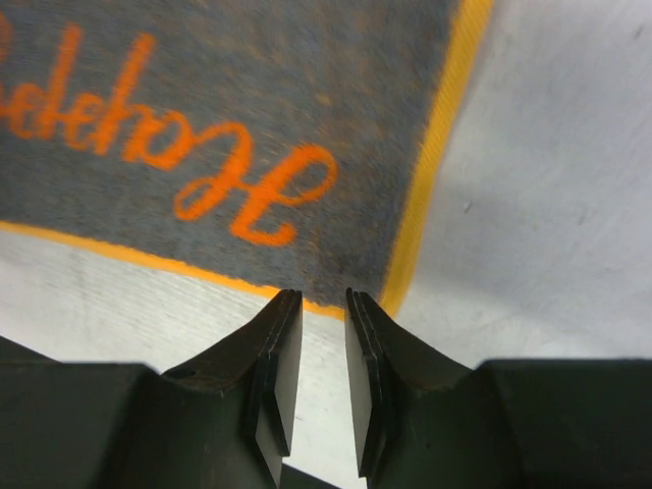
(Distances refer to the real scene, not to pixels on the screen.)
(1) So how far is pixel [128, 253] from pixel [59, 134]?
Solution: Around 6.2 centimetres, point to point.
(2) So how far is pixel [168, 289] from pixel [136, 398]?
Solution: Around 18.9 centimetres, point to point.
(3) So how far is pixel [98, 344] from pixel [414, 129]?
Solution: Around 23.3 centimetres, point to point.
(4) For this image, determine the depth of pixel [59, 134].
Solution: The camera is 17.1 centimetres from pixel [59, 134].
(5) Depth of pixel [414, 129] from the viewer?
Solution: Depth: 13.4 centimetres.
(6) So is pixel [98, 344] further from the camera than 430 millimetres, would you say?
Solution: no
